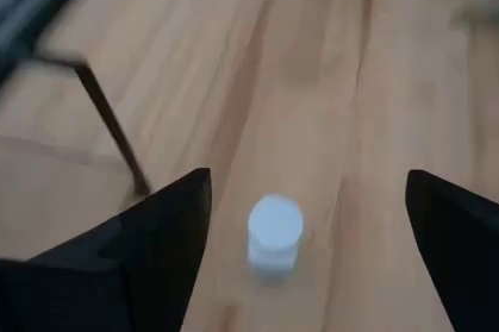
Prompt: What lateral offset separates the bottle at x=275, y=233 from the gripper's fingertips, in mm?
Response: Left: 15 millimeters.

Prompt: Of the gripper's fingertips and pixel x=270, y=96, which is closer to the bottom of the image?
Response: The gripper's fingertips.

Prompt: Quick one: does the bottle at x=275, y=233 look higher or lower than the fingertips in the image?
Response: Lower.

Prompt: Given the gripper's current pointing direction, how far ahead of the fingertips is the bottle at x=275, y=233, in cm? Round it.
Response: About 13 centimeters.

